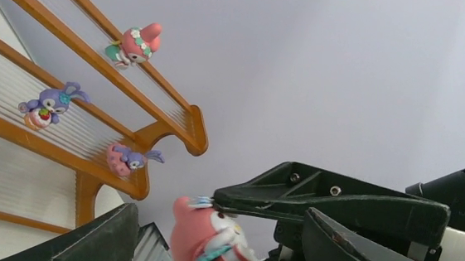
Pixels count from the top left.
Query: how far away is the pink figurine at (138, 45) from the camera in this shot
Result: ~15.7 in
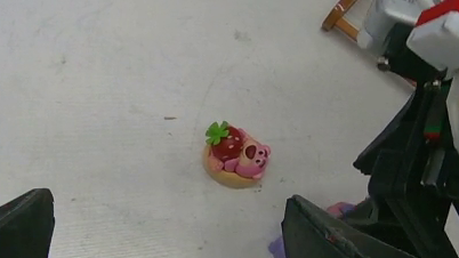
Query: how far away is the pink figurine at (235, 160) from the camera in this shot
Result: ~16.1 in
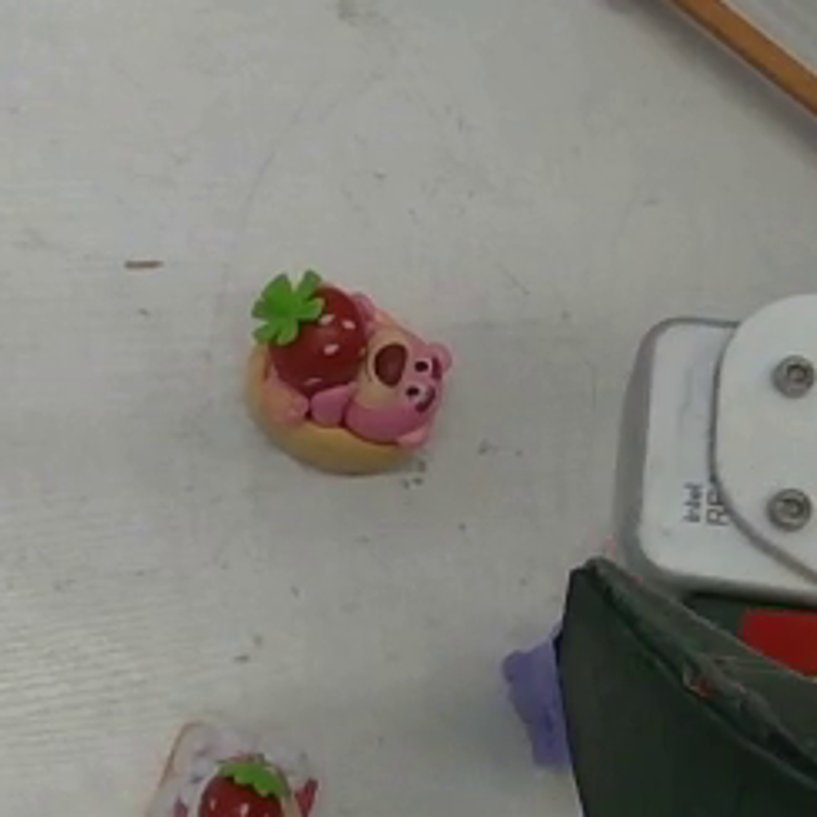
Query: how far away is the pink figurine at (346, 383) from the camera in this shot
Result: ~15.5 in
